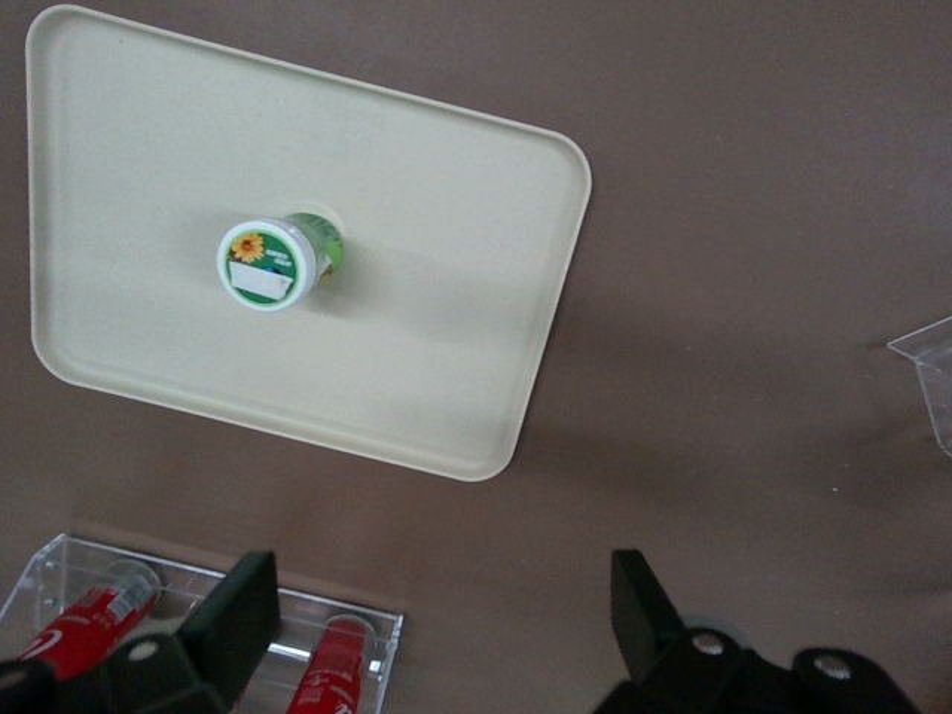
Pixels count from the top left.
Query: Guess how far the smooth matt tray at (170, 137) is from the lens. (in cm)
Result: 39.3 cm
Query: Length of the smooth matt tray at (170, 137) (longest side)? (in cm)
Result: 38.6 cm
Query: Can the hand, opened 60 cm, get around the smooth matt tray at (170, 137)?
Result: yep
